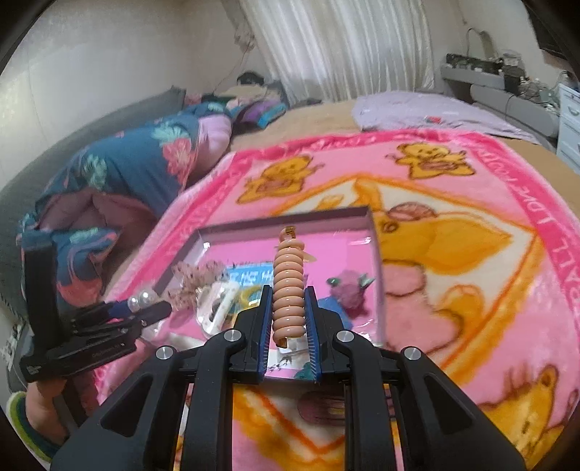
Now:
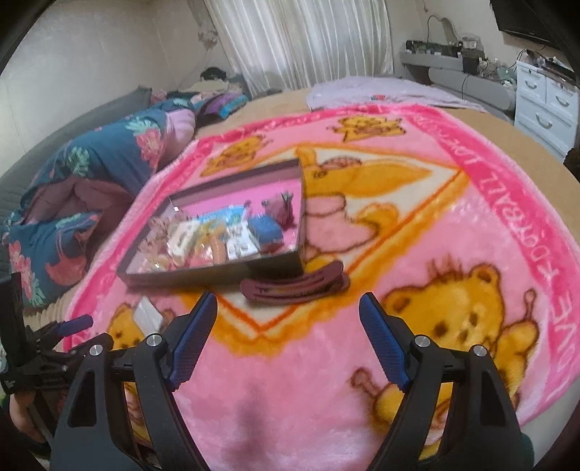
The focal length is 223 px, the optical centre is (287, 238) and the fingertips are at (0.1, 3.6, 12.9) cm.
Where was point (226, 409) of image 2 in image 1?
out of view
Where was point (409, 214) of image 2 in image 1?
[494, 303]
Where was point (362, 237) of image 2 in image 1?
[445, 336]
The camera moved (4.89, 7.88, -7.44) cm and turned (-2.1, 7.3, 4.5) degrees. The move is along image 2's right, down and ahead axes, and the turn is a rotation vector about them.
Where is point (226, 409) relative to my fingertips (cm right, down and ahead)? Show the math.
Match in image 1: out of view, so can't triangulate
Estimated depth ~ 14.7 cm
Right of the camera ~ -5.4 cm
Down from the camera ~ 15.1 cm
Offset = (right, down, depth) - fingertips = (-5.4, 15.1, 14.7) - (0.1, 3.6, 12.9) = (-5.5, 11.5, 1.8) cm
If I closed now, would that point be between the fingertips? no
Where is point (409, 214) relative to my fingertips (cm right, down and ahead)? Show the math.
Match in image 1: (494, 303)
Lens distortion: too large to triangulate
Estimated depth ~ 26.0 cm
Right of the camera ~ 16.0 cm
Down from the camera ~ -3.1 cm
Offset = (right, down, depth) - fingertips = (16.0, -3.1, 26.0) - (0.1, 3.6, 12.9) = (15.9, -6.7, 13.1) cm
If I closed now, would that point be between the fingertips? no
